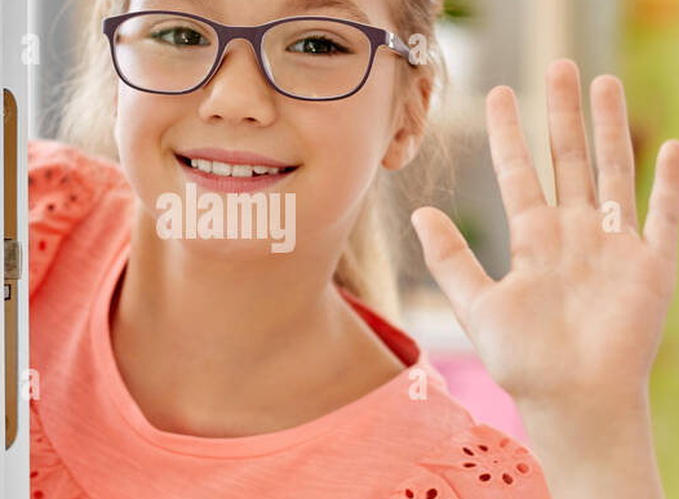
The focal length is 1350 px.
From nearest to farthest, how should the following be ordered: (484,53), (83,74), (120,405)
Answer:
(120,405)
(83,74)
(484,53)

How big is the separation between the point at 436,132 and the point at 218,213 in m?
0.24

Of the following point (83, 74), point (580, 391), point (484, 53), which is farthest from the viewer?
point (484, 53)

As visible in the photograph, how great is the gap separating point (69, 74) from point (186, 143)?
0.41 metres

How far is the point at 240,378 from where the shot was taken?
96 centimetres

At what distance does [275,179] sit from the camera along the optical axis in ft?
2.99

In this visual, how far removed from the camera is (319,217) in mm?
935

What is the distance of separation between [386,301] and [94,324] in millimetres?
249

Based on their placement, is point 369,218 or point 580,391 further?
point 369,218

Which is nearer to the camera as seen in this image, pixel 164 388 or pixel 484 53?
pixel 164 388

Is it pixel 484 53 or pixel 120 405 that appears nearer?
pixel 120 405

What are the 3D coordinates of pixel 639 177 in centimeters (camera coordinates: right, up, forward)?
(49, 12, 226)

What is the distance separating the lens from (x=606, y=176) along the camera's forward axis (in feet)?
2.62

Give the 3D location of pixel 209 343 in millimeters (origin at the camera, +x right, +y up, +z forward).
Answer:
(-93, -68, 962)

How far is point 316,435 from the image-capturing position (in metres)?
0.93

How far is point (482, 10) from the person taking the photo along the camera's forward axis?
2156mm

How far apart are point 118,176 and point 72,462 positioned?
23 cm

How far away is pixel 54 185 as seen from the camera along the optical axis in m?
1.01

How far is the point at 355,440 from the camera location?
93cm

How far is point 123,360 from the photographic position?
0.96 m

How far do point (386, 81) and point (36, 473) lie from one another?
0.36 metres

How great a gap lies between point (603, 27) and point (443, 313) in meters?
0.65

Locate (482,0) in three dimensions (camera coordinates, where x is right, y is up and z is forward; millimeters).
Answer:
(223, 393, 2166)
